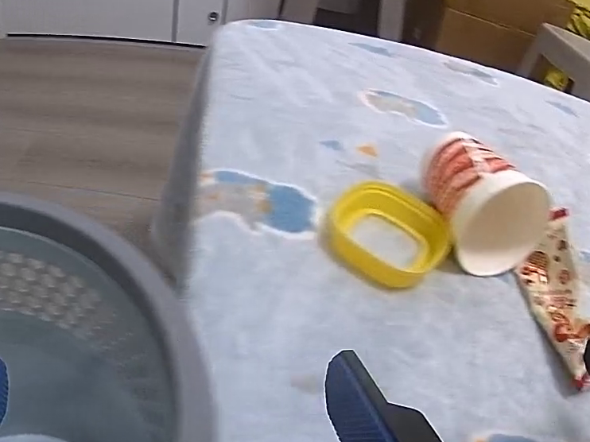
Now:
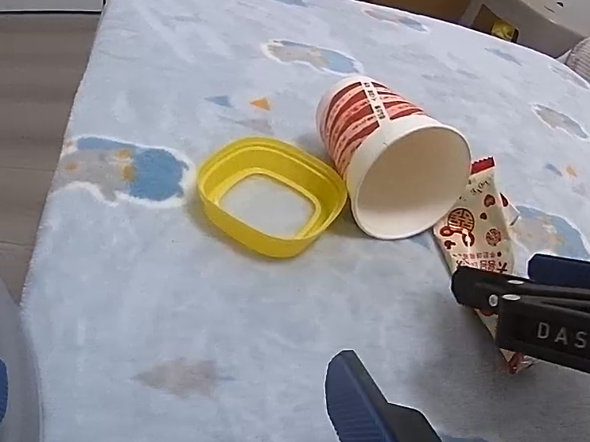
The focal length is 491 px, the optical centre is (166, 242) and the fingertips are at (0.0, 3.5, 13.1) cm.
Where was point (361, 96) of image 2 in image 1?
[463, 151]
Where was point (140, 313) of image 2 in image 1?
[290, 329]
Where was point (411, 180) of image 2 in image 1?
[503, 227]
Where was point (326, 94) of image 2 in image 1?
[430, 147]
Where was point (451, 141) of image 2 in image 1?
[537, 194]
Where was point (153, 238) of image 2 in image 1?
[295, 265]
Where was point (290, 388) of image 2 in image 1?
[414, 396]
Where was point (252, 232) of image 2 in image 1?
[377, 264]
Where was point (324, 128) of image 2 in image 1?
[427, 176]
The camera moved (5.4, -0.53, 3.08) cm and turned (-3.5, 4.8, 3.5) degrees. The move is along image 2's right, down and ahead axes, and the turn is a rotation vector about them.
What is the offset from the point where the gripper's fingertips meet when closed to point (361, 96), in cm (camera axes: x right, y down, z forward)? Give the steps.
In image 1: (463, 151)
Lens distortion: too large to triangulate
Estimated depth ≈ 24.5 cm
Right of the camera ≈ 10.7 cm
Down from the camera ≈ -8.0 cm
From the fingertips = (right, down, depth) - fingertips = (10.7, -8.0, 24.5) - (0.0, 3.5, 13.1) = (10.7, -11.5, 11.4) cm
Between the fingers? no
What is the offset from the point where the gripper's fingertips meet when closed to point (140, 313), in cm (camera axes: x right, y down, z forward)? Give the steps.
In image 1: (290, 329)
Lens distortion: small
Corrected for the turn = (290, 329) rotated by (3.5, -4.8, -3.5) degrees = (250, 291)
Parallax in x = 250 - 140 = 110 px
Pixels from centre = 250 - 166 = 84 px
Depth = (focal length · move right - pixels from centre · move ahead) / parallax = (491 · 5.4 - 84 · 3.08) / 110 = (2651.4 - 258.72) / 110 = 2392.68 / 110 = 21.8 cm
Right of the camera = (x - centre x) · depth / focal length = (140 - 166) · 21.8 / 491 = -1.2 cm
Down from the camera = (y - centre y) · depth / focal length = (313 - 242) · 21.8 / 491 = 3.2 cm
From the fingertips = (right, down, depth) - fingertips = (-1.2, 3.2, 21.8) - (0.0, 3.5, 13.1) = (-1.2, -0.3, 8.7) cm
Between the fingers? no
